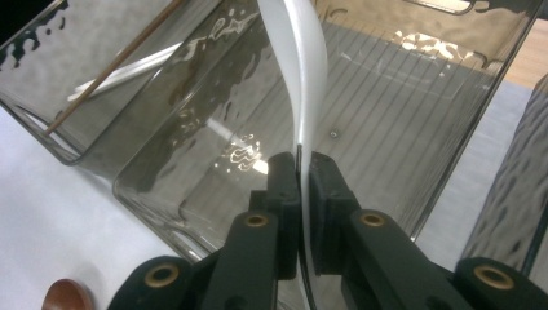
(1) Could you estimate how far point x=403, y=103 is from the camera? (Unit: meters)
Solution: Measured from the camera, point x=403, y=103 is 0.234 m away.
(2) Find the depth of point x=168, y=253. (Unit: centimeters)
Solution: Along the camera's viewing axis, point x=168, y=253 is 22.3 cm out.
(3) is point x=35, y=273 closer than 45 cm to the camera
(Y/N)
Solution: Y
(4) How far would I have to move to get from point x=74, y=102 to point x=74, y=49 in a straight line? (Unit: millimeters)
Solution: The direct distance between point x=74, y=102 and point x=74, y=49 works out to 53 mm.
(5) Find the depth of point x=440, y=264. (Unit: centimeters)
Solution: Seen from the camera, point x=440, y=264 lies at a depth of 18.7 cm.
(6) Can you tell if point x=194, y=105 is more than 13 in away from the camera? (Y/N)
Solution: N
